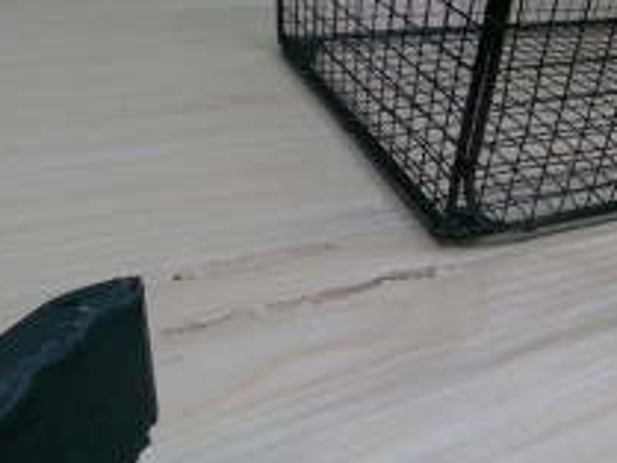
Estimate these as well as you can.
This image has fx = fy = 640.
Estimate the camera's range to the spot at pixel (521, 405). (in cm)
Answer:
18.4
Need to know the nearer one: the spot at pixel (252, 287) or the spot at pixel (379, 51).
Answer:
spot at pixel (252, 287)
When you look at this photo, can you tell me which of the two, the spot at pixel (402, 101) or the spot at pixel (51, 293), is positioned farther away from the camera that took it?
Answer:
spot at pixel (402, 101)
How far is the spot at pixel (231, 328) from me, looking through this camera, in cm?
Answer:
21.2
